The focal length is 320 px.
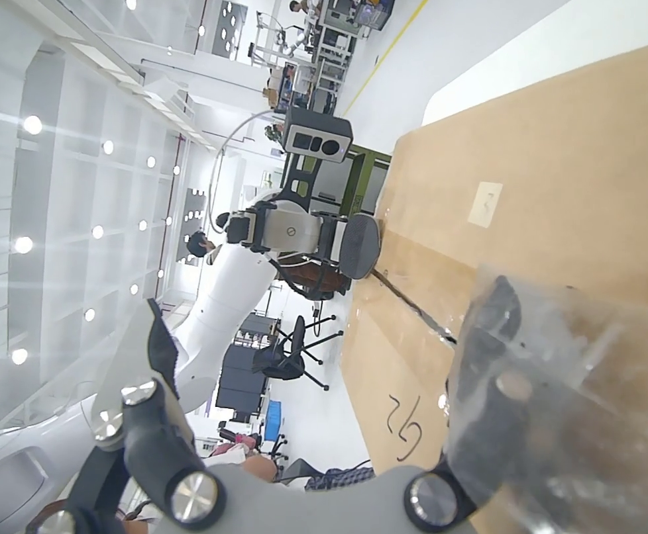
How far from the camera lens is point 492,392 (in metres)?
0.071

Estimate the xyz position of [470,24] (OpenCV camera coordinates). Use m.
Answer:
(0.867, -1.445, 1.847)

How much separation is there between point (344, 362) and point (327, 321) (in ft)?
10.504

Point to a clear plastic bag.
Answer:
[610,409]

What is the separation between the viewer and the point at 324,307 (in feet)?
12.242

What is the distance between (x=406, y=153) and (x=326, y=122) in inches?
3.60

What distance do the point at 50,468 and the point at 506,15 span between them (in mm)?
2296

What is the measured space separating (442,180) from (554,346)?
14.8cm

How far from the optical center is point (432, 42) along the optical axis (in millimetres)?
2336

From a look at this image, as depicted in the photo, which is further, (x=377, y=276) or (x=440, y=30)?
(x=440, y=30)

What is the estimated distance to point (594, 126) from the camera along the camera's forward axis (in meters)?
0.101

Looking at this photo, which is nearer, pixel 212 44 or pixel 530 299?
pixel 530 299

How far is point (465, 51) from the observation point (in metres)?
1.852

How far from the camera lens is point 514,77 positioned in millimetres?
394

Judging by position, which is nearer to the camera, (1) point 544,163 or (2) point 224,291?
(1) point 544,163

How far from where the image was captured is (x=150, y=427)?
0.069 meters

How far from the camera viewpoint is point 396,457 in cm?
18.7

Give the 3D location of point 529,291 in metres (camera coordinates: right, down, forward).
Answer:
(0.056, 0.007, 0.084)
